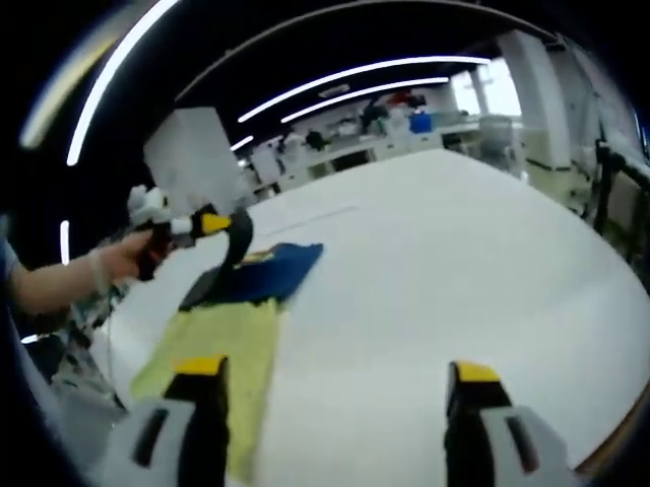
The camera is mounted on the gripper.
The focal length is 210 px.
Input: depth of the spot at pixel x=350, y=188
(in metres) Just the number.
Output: 0.699
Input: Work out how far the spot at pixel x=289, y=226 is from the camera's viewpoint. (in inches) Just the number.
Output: 22.7
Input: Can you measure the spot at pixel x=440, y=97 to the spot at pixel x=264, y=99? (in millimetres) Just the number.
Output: 4885
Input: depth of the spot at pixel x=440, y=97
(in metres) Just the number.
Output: 4.270
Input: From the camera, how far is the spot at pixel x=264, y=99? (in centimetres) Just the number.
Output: 378.6
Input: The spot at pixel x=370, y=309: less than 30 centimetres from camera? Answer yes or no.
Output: Yes
